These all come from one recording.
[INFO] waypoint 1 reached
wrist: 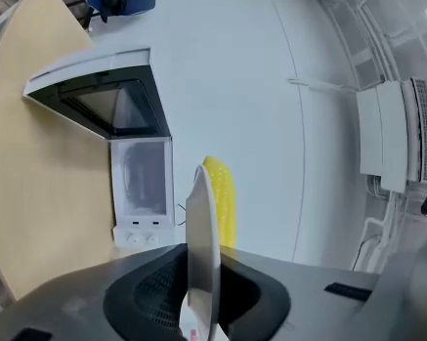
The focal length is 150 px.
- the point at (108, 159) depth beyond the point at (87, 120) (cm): 16
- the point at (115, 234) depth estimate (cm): 42
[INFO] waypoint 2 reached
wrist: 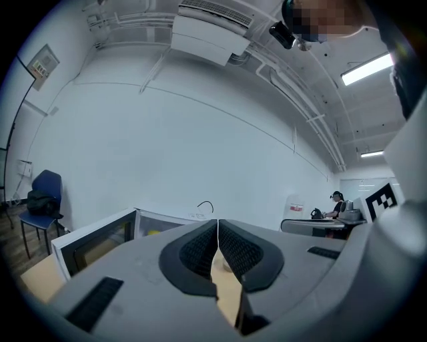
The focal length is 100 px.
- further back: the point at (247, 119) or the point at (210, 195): point at (247, 119)
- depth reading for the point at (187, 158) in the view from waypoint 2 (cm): 94
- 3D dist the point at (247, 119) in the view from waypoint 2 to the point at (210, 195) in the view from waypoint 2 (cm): 108
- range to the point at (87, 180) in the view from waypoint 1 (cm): 32
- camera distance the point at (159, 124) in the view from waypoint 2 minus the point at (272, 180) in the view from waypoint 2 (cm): -46
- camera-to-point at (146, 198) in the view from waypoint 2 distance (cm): 78
